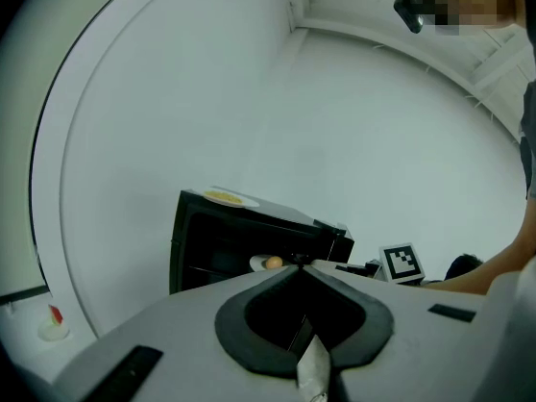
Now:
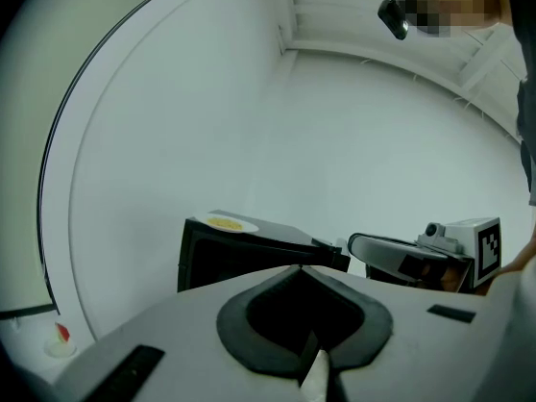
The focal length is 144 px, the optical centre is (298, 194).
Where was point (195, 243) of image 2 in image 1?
[190, 218]
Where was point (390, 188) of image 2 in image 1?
[392, 178]
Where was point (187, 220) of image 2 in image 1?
[183, 192]
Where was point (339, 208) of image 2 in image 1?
[339, 193]
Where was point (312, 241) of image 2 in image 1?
[314, 222]
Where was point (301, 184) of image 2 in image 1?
[302, 166]
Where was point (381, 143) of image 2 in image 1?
[388, 132]
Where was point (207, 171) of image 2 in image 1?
[206, 147]
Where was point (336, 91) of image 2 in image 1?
[346, 74]
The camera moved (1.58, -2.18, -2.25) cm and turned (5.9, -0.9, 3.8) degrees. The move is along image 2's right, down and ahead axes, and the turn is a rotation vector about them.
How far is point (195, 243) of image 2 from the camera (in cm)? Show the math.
In image 1: (190, 218)
Lens distortion: too large to triangulate
Estimated depth ~ 27.1 cm
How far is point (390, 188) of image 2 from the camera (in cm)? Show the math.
In image 1: (392, 178)
Lens distortion: too large to triangulate
Estimated depth ~ 100.0 cm
